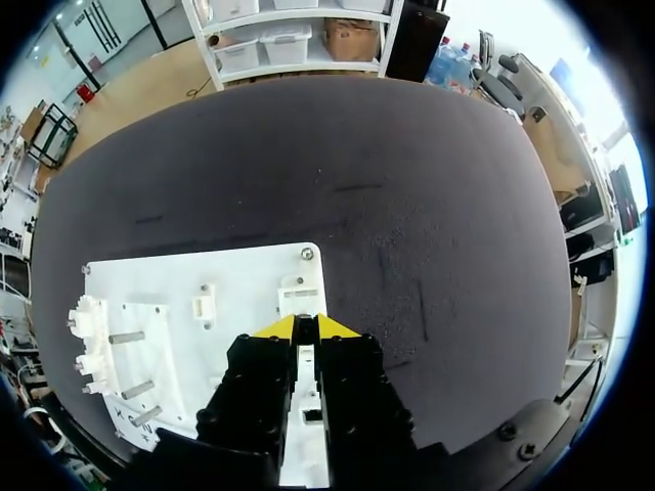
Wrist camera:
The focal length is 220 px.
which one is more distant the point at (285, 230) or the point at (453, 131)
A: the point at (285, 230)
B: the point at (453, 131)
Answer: B
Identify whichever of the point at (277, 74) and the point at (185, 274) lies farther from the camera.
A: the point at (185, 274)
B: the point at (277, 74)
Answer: B
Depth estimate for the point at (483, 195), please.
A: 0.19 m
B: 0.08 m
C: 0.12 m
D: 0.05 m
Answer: A
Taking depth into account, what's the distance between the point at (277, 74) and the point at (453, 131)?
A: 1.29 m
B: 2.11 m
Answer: A
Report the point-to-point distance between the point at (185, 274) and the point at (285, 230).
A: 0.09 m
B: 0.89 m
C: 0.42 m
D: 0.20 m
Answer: A
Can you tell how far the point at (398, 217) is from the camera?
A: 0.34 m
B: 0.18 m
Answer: B
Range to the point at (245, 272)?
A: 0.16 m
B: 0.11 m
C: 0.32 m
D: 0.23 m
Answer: A
